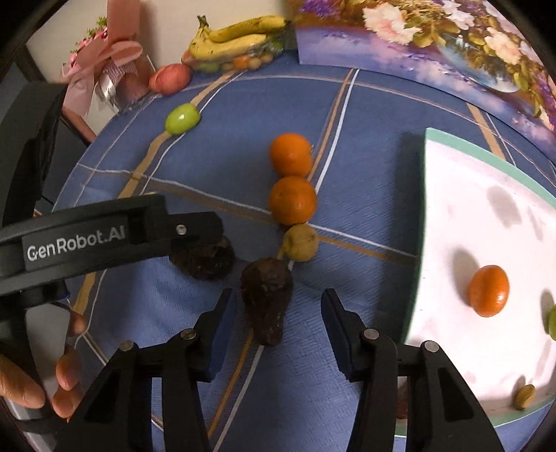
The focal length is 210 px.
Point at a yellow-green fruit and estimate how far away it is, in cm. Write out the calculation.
Position in the image: (301, 242)
Endpoints: (294, 262), (306, 225)
Span in the image = sqrt((306 - 294)**2 + (262 - 225)**2) = 39 px
Physical span ~ 2.6 cm
Depth = focal length * physical span / span in the image = 210 * 2.6 / 39 = 14.0 cm
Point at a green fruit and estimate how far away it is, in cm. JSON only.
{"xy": [182, 118], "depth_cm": 22.6}
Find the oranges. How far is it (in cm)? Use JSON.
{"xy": [291, 155], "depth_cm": 15.2}
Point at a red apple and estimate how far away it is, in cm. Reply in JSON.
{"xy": [171, 79], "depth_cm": 29.7}
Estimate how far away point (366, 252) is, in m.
0.142
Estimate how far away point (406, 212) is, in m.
0.146
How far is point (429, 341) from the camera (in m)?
0.065
